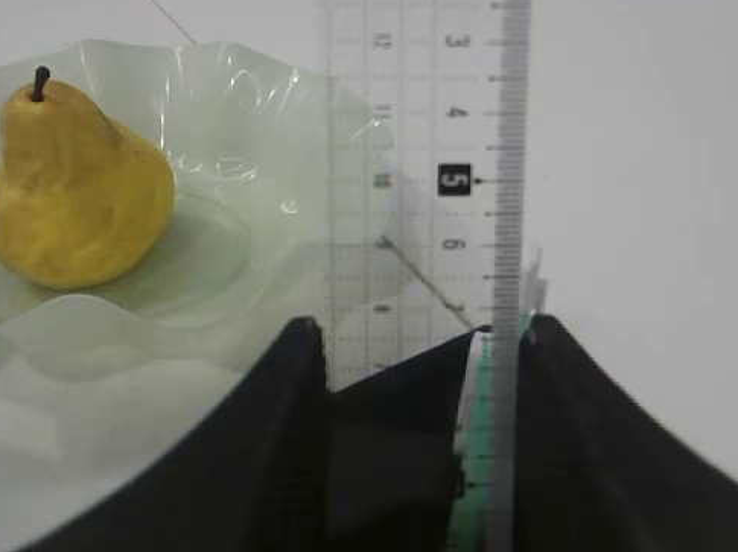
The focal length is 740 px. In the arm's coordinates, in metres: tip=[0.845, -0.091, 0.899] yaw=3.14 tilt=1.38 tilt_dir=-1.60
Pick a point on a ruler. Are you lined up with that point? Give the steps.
Ruler: at (423, 104)
Going straight down, the gripper lands at: (414, 352)
Gap right in the image ≈ -0.003 m
Gap up in the image ≈ 0.016 m
Image right, in the arm's axes = (cos(yaw), sin(yaw)) = (cos(3.14), sin(3.14)) = (-1.000, 0.002)
Image up, in the arm's axes = (-sin(yaw), cos(yaw)) = (-0.002, -1.000)
Move = gap right × image right + gap up × image up = -0.003 × (-1.000, 0.002) + 0.016 × (-0.002, -1.000) = (0.003, -0.016) m
New position = tip + move = (0.845, -0.091) + (0.003, -0.016) = (0.848, -0.107) m
Distance to move = √(0.003² + (-0.016)²) = 0.016 m
Lined up (within 0.02 m)? 0.016 < 0.02, so yes
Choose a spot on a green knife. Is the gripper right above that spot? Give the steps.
Green knife: at (470, 455)
Going straight down, the gripper lands at: (414, 352)
Gap right in the image ≈ 0.011 m
Gap up in the image ≈ -0.008 m
Image right, in the arm's axes = (cos(yaw), sin(yaw)) = (cos(3.14), sin(3.14)) = (-1.000, 0.002)
Image up, in the arm's axes = (-sin(yaw), cos(yaw)) = (-0.002, -1.000)
Move = gap right × image right + gap up × image up = 0.011 × (-1.000, 0.002) + (-0.008) × (-0.002, -1.000) = (-0.011, 0.008) m
New position = tip + move = (0.845, -0.091) + (-0.011, 0.008) = (0.834, -0.083) m
Distance to move = √((-0.011)² + 0.008²) = 0.014 m
Lined up (within 0.02 m)? 0.014 < 0.02, so yes
